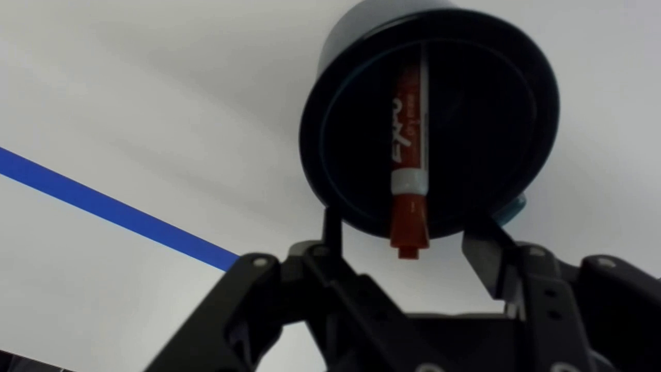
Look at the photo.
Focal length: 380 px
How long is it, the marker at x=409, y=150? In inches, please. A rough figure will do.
approximately 3 inches
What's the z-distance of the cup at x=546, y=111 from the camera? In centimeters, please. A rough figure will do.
approximately 14 centimeters
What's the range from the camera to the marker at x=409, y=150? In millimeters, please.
approximately 157 millimeters
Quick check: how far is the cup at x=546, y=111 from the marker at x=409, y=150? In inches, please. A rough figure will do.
approximately 2 inches
